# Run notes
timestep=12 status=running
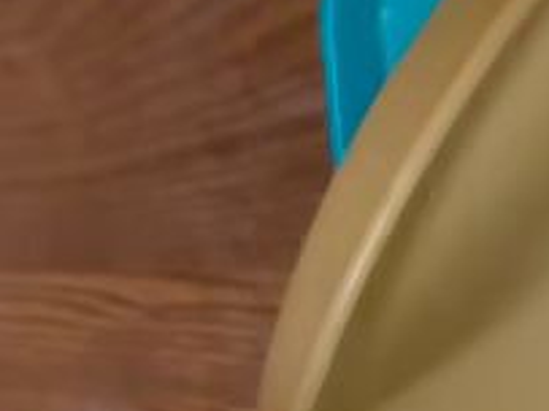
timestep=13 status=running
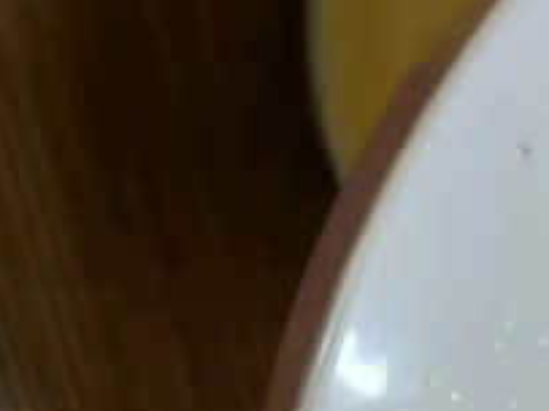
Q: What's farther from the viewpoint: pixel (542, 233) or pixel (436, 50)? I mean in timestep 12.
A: pixel (542, 233)
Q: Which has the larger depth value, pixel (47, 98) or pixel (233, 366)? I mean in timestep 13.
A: pixel (233, 366)
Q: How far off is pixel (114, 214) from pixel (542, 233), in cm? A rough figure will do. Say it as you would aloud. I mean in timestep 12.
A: twenty-four centimetres
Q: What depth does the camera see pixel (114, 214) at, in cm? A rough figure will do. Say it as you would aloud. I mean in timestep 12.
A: thirty-three centimetres
